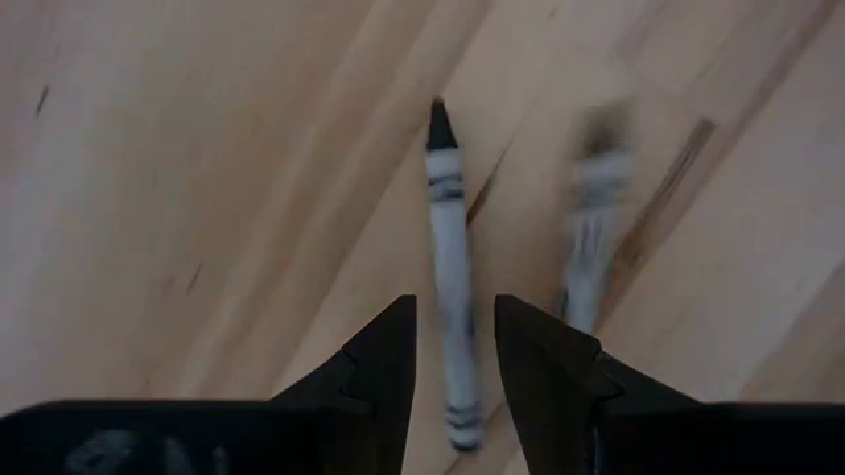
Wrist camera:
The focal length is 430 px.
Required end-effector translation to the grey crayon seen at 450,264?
0.4 cm to the left, 1.2 cm up and 0.6 cm forward
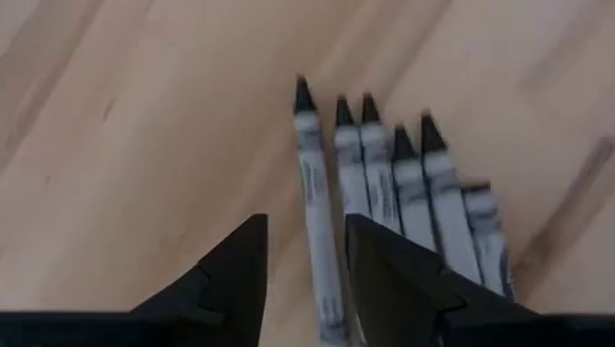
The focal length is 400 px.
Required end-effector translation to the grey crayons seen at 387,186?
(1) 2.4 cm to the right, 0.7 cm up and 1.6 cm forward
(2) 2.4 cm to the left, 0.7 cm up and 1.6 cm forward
1
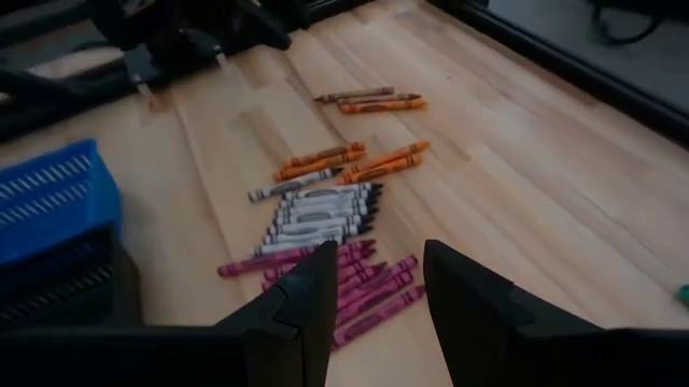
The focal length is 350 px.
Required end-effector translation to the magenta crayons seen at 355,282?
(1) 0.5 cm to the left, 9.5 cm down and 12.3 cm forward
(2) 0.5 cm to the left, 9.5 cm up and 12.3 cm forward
1
